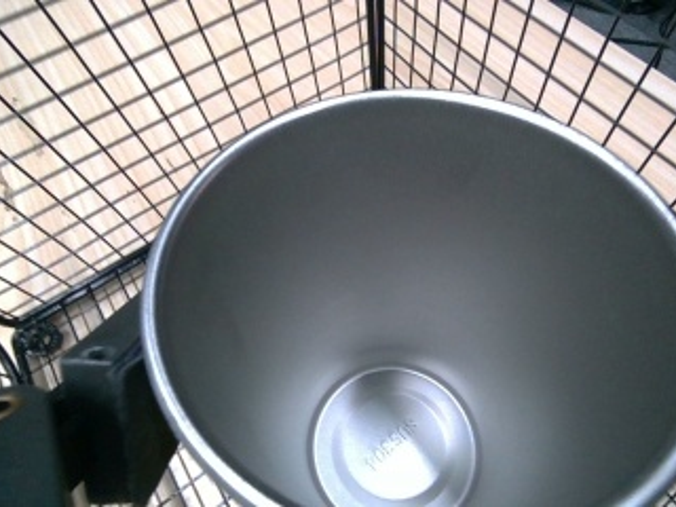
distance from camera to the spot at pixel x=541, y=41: 270mm.
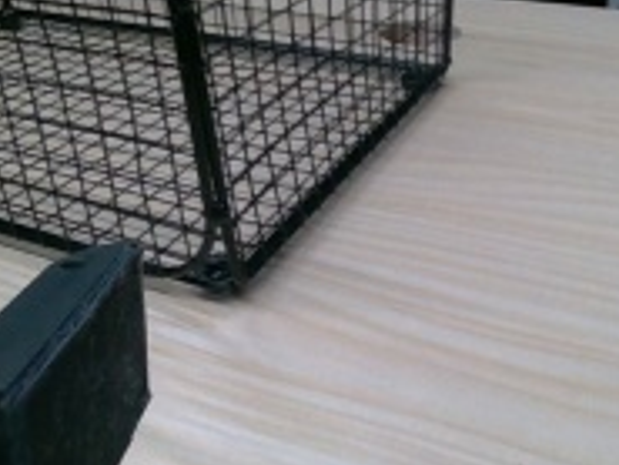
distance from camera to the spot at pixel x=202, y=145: 196mm.
